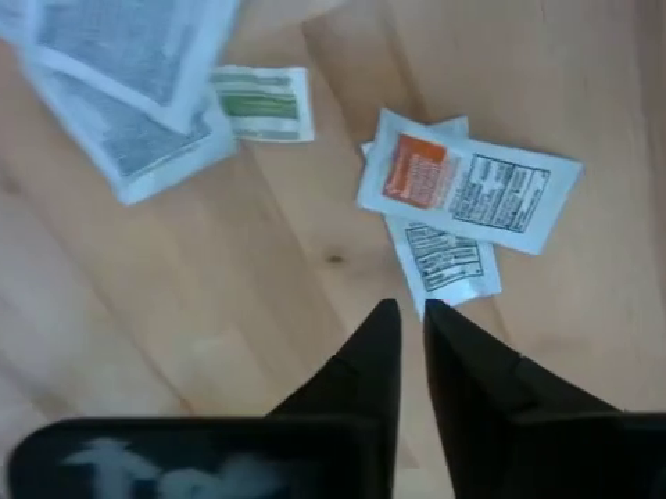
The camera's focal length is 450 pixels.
Q: How long is the orange-printed packet at pixel (x=473, y=187) physically?
A: 0.062m
Q: Camera-to-orange-printed packet at pixel (x=473, y=187) range?
A: 0.139m
Q: For the orange-printed packet at pixel (x=473, y=187), is its width over 0.02m? Return a boolean.
A: True
